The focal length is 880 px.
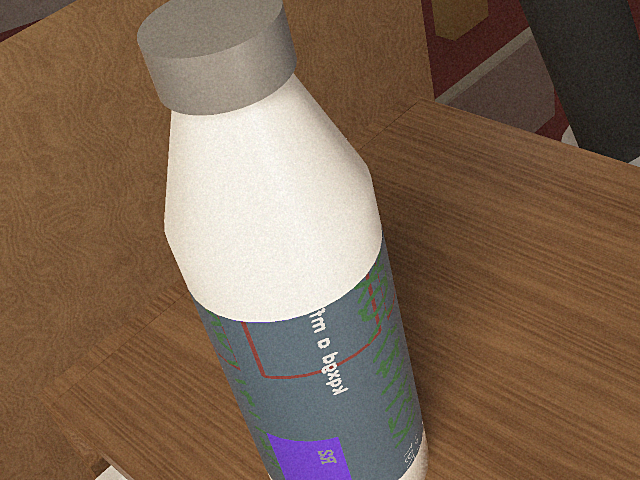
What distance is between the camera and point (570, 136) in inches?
26.09

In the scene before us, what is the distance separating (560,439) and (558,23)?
33.5 centimetres

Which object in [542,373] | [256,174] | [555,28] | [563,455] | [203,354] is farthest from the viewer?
[555,28]

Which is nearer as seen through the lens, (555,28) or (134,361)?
(134,361)

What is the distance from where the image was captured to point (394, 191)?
1.213ft

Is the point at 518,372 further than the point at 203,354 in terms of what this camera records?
No

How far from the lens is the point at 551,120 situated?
1.98 m

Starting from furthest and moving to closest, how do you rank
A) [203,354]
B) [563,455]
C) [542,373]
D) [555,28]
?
[555,28]
[203,354]
[542,373]
[563,455]

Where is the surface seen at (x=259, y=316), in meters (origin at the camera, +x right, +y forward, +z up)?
(-0.014, 0.197, -0.017)

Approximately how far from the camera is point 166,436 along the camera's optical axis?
0.30 m

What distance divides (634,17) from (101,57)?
1864 millimetres

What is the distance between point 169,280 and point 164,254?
0.099 ft

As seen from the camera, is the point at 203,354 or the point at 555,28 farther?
the point at 555,28

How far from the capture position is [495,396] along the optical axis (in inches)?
11.12

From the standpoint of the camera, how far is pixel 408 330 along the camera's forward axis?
1.020ft

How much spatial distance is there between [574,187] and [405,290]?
0.08m

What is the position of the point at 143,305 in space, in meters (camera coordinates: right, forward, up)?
(-0.165, 0.819, -0.061)

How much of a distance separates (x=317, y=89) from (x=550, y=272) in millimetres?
582

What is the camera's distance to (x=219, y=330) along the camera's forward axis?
0.681ft

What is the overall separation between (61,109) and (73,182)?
2.51 inches

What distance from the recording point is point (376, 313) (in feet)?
0.69

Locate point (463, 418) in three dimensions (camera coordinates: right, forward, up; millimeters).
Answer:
(46, 279, -57)

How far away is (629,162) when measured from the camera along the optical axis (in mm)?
607
